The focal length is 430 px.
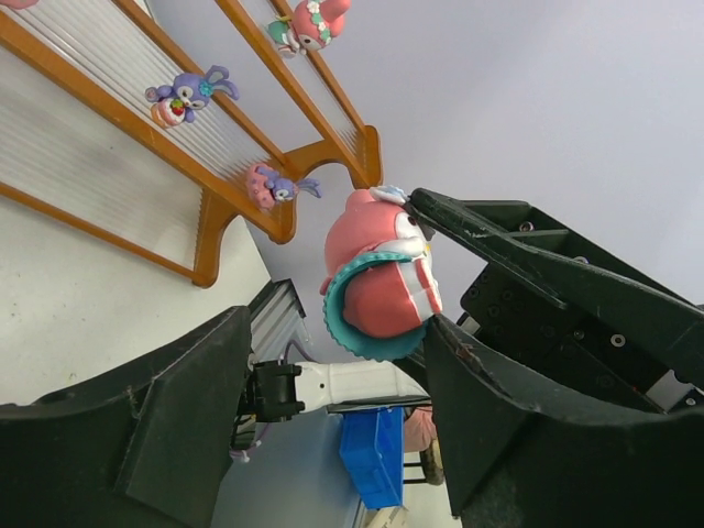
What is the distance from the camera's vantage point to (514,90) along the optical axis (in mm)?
656

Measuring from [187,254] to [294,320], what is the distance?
1.020 ft

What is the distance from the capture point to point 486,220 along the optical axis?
0.169 meters

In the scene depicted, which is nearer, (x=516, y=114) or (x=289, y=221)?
(x=289, y=221)

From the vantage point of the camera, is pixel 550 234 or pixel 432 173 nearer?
pixel 550 234

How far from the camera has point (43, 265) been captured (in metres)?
0.450

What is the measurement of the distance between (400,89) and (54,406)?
0.715 meters

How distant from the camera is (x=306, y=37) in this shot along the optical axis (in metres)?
0.386

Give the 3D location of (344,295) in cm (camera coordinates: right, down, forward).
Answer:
(-0.2, 0.8, 13.4)

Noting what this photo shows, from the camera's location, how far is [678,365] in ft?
0.472

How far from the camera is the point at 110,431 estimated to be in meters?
0.062

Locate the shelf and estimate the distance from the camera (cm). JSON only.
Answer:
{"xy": [237, 209], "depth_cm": 52.9}

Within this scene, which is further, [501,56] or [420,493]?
[420,493]

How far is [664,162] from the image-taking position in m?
0.649

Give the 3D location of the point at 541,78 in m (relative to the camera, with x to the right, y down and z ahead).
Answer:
(0.287, -0.284, 0.641)

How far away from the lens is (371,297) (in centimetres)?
12.9

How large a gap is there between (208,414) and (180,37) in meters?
0.823

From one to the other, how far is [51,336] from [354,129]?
1.405 feet
